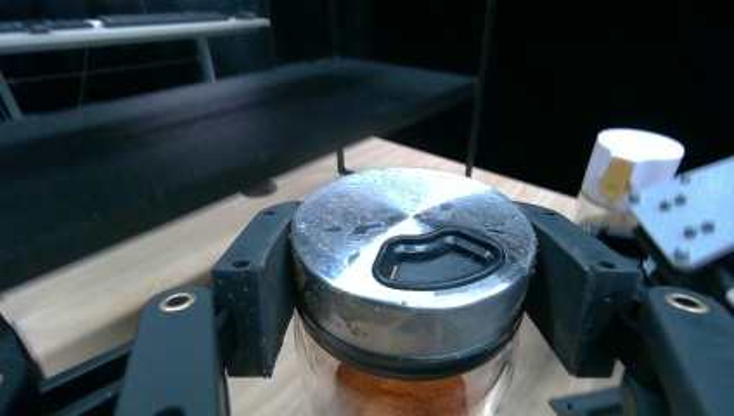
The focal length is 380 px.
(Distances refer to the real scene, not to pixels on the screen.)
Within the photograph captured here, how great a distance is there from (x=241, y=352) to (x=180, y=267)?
30.1 cm

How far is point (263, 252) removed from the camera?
0.077 m

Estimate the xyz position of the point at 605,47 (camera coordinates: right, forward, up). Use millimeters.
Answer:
(587, 908, 391)

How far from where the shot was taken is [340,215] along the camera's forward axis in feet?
0.296

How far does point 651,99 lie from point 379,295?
1.088m

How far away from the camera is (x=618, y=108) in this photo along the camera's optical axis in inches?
36.71

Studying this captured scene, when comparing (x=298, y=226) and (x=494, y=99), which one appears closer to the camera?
(x=298, y=226)

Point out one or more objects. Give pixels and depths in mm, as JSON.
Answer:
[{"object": "spice jar", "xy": [414, 252], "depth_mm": 78}]

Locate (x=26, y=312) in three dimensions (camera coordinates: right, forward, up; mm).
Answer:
(-265, 291, -82)

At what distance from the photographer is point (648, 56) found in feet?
2.803

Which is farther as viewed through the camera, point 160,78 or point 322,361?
point 160,78

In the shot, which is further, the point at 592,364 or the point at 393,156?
the point at 393,156

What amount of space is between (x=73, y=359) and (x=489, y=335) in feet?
0.969

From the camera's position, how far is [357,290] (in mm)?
70

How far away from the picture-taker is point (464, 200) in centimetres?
9.5

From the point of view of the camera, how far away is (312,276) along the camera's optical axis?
0.246ft

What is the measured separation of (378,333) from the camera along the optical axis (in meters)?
0.071
